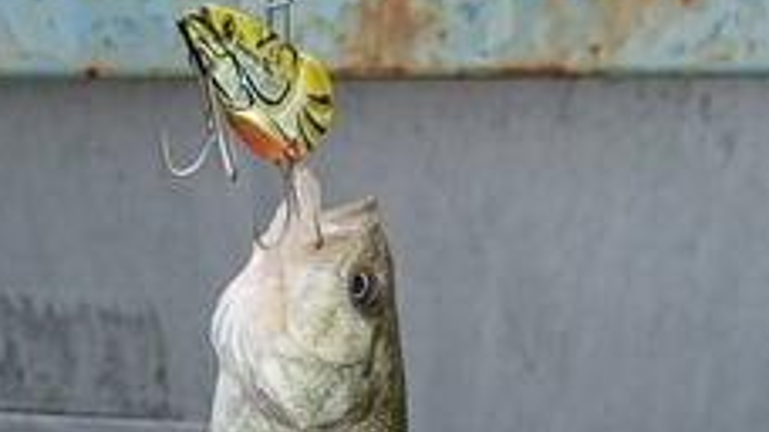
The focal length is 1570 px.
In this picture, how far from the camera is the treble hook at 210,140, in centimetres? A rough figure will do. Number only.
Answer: 43
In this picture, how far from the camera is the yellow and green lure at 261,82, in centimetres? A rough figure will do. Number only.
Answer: 38
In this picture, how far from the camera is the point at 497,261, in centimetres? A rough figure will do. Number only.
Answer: 53
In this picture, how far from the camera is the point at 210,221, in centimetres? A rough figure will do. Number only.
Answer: 54
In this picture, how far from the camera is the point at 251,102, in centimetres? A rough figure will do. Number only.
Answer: 38
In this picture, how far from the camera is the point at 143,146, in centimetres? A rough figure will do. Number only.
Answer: 53
